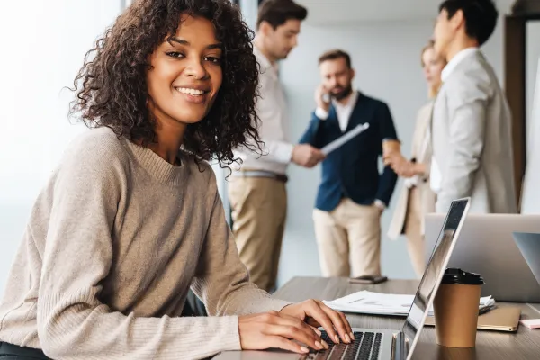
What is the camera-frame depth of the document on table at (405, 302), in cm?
143.8
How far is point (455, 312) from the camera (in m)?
1.029
